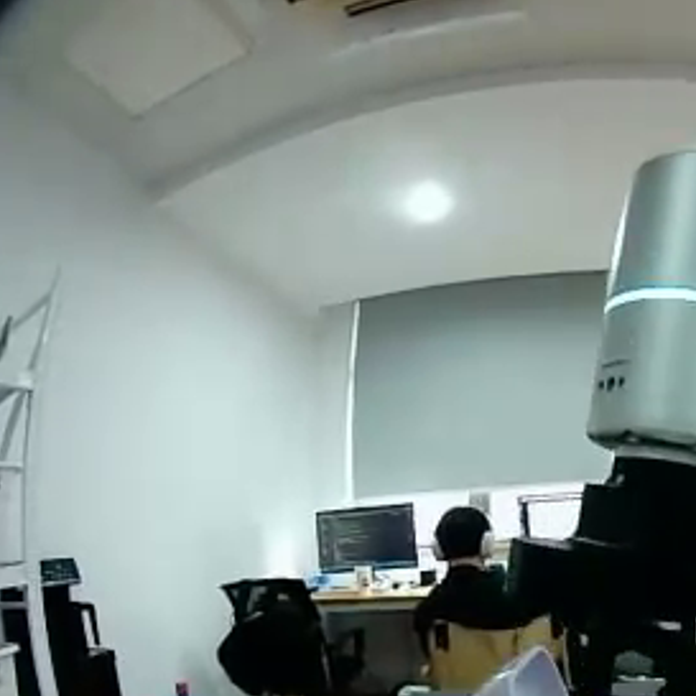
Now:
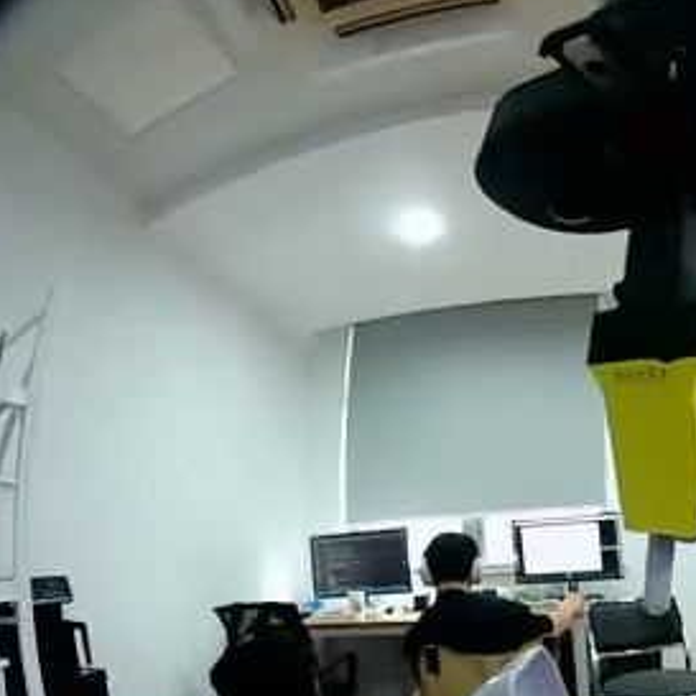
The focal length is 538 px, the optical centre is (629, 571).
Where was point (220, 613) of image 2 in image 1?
[227, 590]
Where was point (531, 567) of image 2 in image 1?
[538, 541]
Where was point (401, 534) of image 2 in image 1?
[408, 509]
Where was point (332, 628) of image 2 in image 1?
[339, 603]
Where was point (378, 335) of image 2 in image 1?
[384, 311]
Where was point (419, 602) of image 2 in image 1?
[426, 577]
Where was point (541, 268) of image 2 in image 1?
[548, 245]
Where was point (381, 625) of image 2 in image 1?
[388, 600]
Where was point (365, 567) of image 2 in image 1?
[372, 542]
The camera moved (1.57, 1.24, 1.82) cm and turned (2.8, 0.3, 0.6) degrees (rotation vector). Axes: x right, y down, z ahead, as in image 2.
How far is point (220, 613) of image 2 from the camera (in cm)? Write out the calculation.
In image 1: (227, 590)
Lens distortion: too large to triangulate
Depth ~ 168.9 cm
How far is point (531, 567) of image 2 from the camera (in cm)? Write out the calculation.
In image 1: (538, 541)
Lens distortion: small
Corrected for the turn = (538, 541) rotated by (-2.8, -0.3, -0.6) degrees = (535, 568)
Shift in x = 535 - 531 = 4 px, too small to triangulate
Depth ~ 273.3 cm
